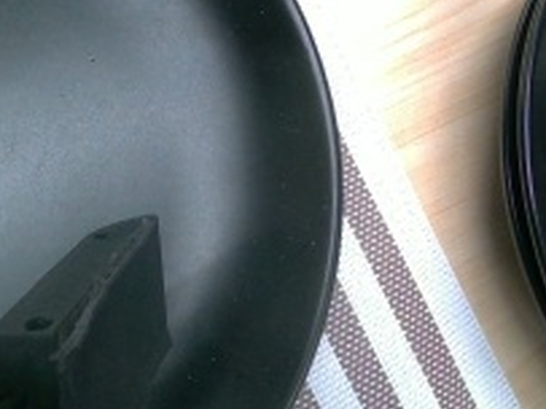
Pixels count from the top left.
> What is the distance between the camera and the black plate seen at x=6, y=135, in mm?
149
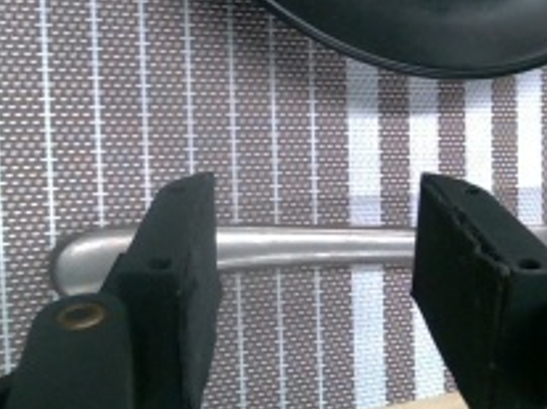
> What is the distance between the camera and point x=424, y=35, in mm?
167
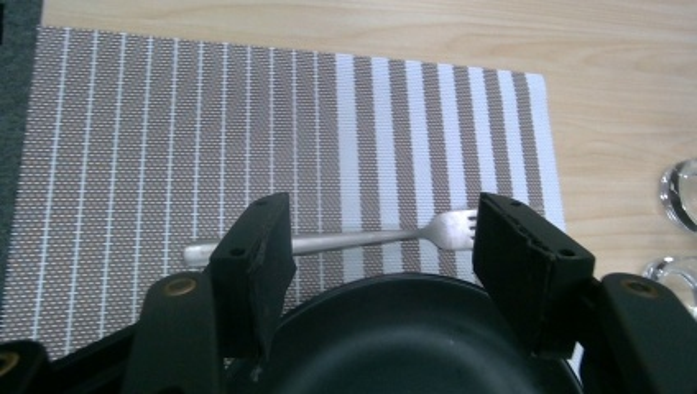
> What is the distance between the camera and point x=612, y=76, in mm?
270
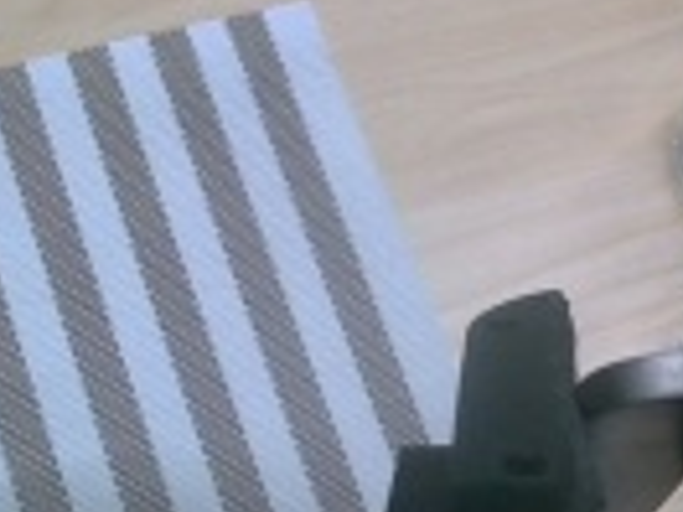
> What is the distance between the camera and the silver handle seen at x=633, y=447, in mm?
106
